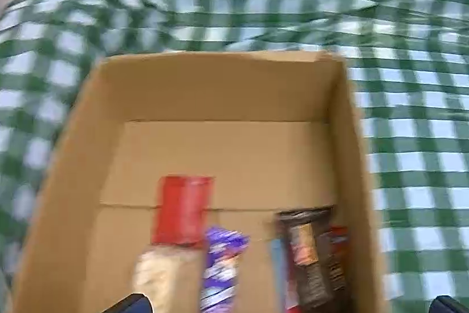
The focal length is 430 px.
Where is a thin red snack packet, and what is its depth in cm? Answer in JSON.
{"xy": [183, 197], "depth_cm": 42.9}
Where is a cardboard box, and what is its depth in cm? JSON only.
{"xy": [265, 122], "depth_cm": 51.4}
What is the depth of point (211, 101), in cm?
48.6
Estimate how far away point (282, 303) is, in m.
0.378
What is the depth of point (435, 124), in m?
0.558
